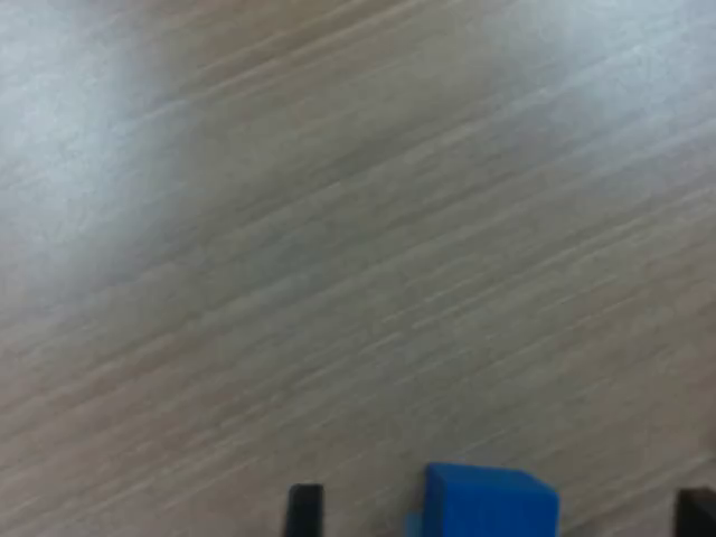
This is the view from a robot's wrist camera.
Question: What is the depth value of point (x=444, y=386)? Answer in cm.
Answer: 17.6cm.

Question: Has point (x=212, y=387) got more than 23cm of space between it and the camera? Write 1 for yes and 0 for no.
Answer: 0

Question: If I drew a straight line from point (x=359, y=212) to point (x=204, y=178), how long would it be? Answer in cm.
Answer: 4.1cm.

